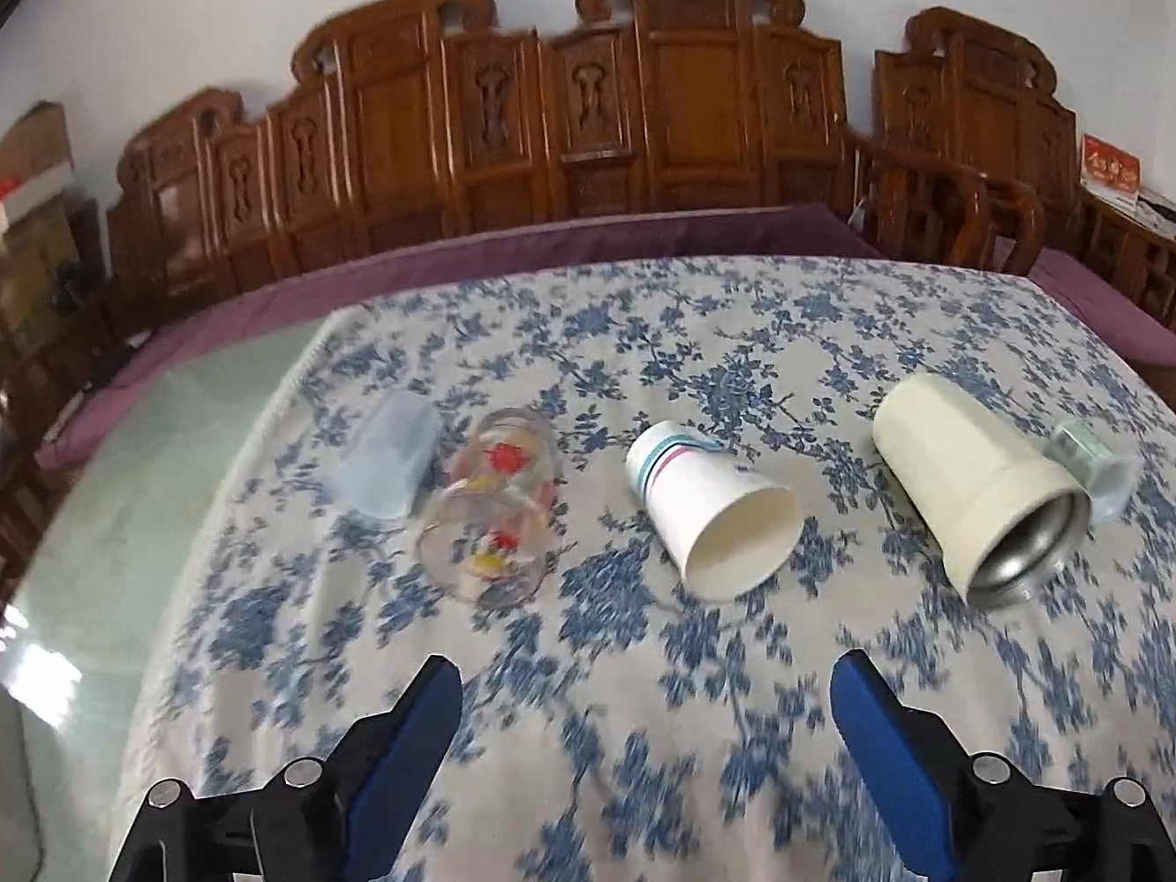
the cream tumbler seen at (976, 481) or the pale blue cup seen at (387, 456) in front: cream tumbler
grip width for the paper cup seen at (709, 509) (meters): 0.059
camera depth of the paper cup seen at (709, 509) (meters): 0.242
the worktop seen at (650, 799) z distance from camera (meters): 0.213
